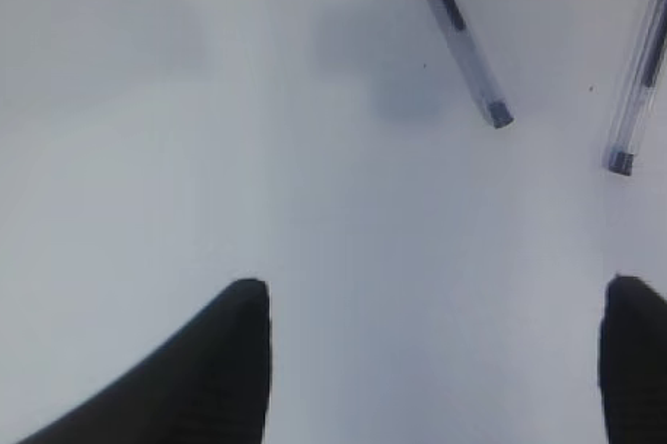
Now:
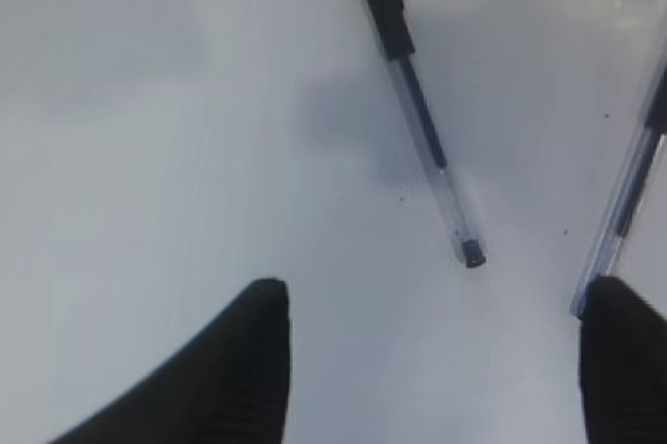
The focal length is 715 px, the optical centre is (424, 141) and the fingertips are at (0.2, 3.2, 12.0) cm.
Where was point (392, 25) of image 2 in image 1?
out of view
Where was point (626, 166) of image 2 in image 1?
[650, 16]
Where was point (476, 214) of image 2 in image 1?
[499, 75]
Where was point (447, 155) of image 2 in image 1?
[466, 18]
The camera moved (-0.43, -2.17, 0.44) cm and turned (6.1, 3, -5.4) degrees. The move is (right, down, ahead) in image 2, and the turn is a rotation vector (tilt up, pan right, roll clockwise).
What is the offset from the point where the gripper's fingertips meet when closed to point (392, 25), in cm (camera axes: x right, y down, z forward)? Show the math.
In image 1: out of view, so can't triangulate
Depth: about 26.2 cm
Right of the camera = (x - centre x) * depth / focal length = (392 - 424) * 26.2 / 715 = -1.2 cm
Down from the camera = (y - centre y) * depth / focal length = (25 - 141) * 26.2 / 715 = -4.3 cm
From the fingertips = (right, down, depth) - fingertips = (-1.2, -4.3, 26.2) - (0.2, 3.2, 12.0) = (-1.4, -7.5, 14.2) cm
Between the fingers? no
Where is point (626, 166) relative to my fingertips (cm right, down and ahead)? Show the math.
In image 1: (650, 16)
Lens distortion: small
With the camera's turn undone = (650, 16) rotated by (-6.1, -3, 5.4) degrees = (614, 114)
Disparity in y = 114 - 166 = -52 px
Pixels from centre = 114 - 141 = -27 px
Depth = (focal length * move down - pixels from centre * move ahead) / disparity = (715 * (-2.17) - (-27) * 0.44) / (-52) = (-1551.55 - (-11.88)) / (-52) = -1539.67 / (-52) = 29.6 cm
Right of the camera = (x - centre x) * depth / focal length = (626 - 424) * 29.6 / 715 = 8.4 cm
Down from the camera = (y - centre y) * depth / focal length = (166 - 141) * 29.6 / 715 = 1.0 cm
From the fingertips = (right, down, depth) - fingertips = (8.4, 1.0, 29.6) - (0.2, 3.2, 12.0) = (8.2, -2.2, 17.6) cm
Between the fingers? no
